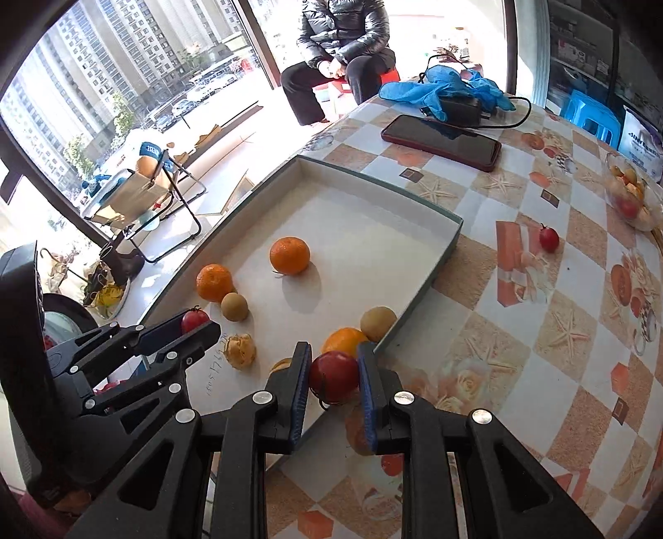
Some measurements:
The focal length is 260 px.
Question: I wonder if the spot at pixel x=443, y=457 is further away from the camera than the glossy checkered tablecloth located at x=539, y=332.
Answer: no

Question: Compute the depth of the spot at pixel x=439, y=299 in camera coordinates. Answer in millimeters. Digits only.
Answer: 196

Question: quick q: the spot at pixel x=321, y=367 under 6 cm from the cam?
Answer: no

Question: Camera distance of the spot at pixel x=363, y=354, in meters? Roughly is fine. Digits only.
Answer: 0.11

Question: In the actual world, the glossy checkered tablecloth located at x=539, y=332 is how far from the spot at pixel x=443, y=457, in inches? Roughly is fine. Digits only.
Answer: 7

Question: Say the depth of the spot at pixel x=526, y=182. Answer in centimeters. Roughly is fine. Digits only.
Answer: 22

